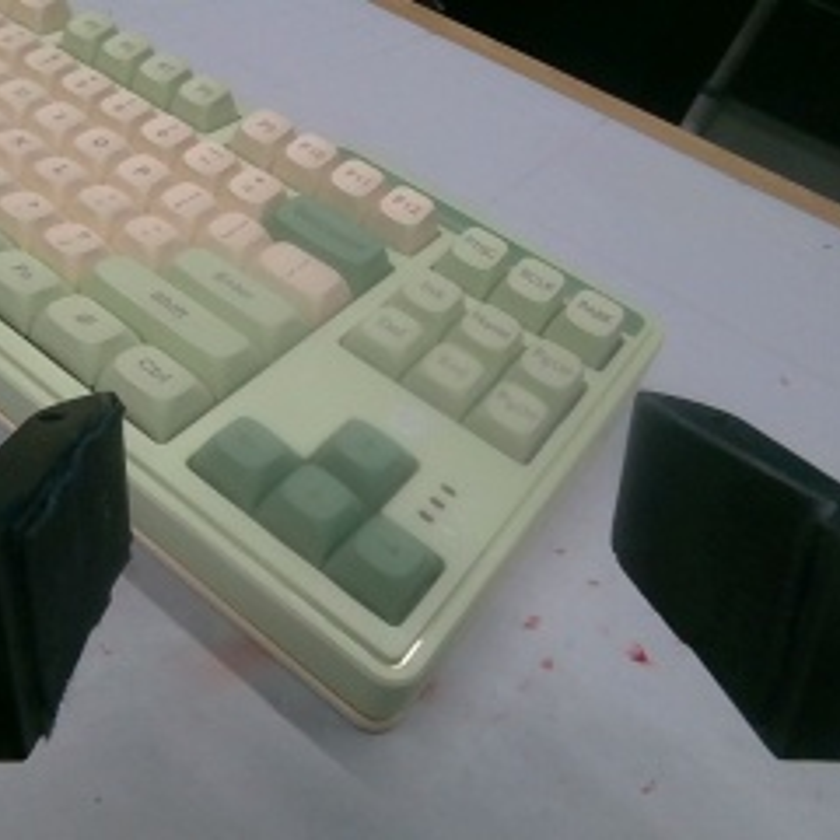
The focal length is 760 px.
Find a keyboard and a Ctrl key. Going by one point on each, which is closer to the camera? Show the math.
Keyboard: pixel (120, 236), depth ≈ 20.9 cm
Ctrl key: pixel (162, 393), depth ≈ 17.2 cm
Compare the depths: 17.2 < 20.9
Answer: Ctrl key
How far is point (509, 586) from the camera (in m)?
0.191
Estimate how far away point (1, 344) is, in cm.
18.3
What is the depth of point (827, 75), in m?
1.350
